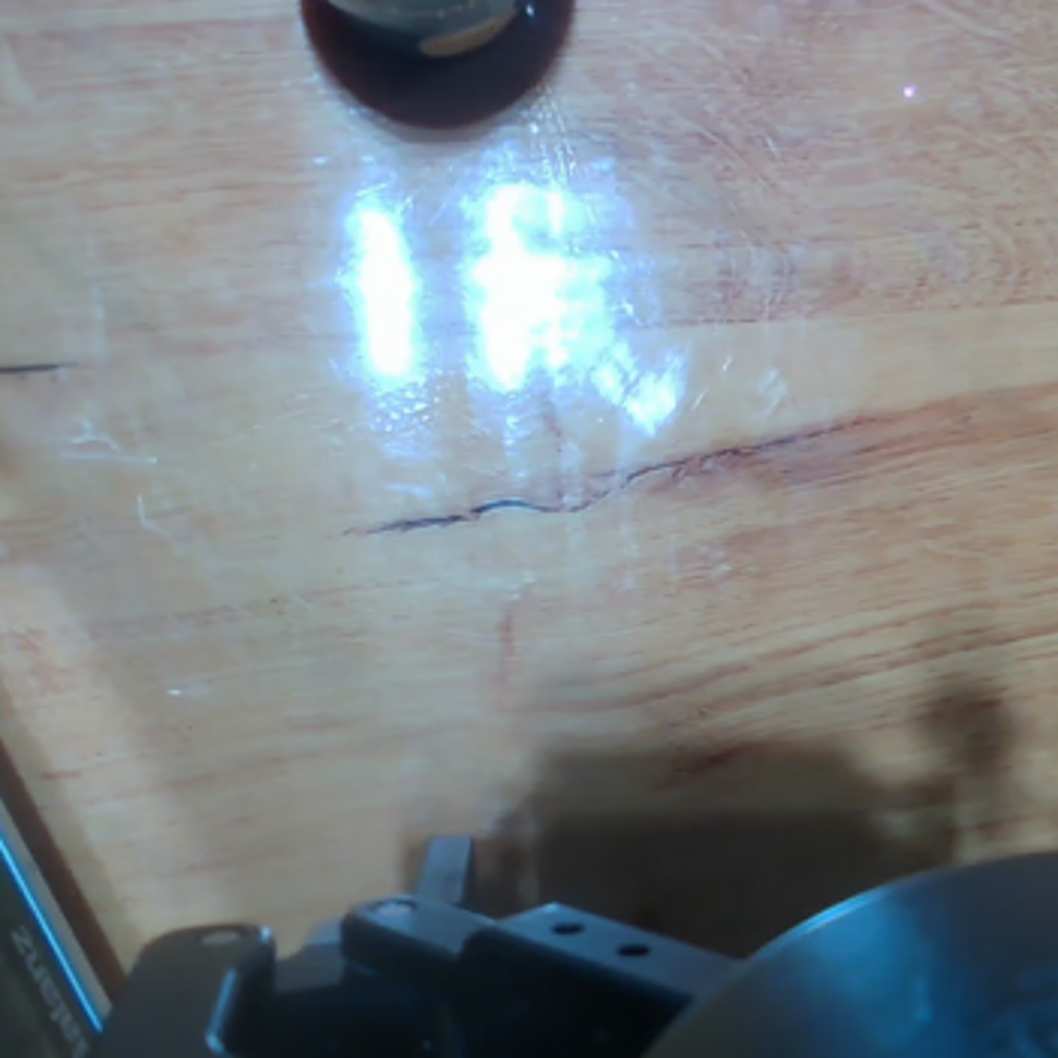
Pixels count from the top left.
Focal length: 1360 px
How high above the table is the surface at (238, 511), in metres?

0.000m

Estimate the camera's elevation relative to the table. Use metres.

0.425m

